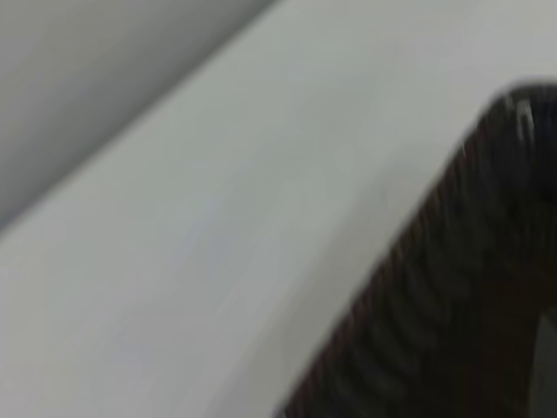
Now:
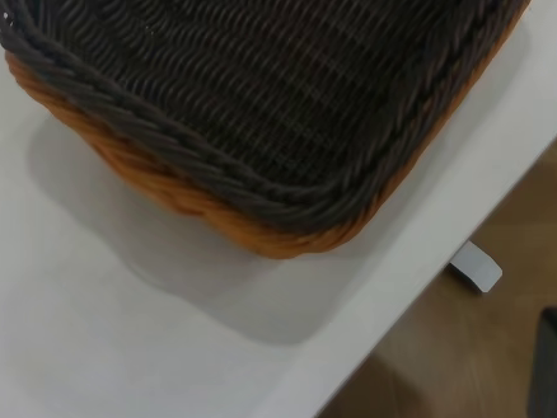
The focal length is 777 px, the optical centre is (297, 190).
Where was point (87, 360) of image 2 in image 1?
out of view
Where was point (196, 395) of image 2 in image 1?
out of view
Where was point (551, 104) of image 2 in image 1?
out of view
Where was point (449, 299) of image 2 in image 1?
out of view
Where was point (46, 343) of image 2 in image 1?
out of view
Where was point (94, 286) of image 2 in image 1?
out of view
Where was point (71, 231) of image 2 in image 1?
out of view
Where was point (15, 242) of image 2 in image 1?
out of view
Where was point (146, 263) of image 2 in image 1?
out of view
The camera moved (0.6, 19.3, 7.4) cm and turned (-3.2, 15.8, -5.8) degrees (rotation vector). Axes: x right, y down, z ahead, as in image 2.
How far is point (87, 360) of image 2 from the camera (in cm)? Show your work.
Match in image 1: out of view, so can't triangulate
Depth by eye ≈ 42.0 cm
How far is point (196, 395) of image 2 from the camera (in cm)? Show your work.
Match in image 1: out of view, so can't triangulate
Depth by eye ≈ 41.2 cm
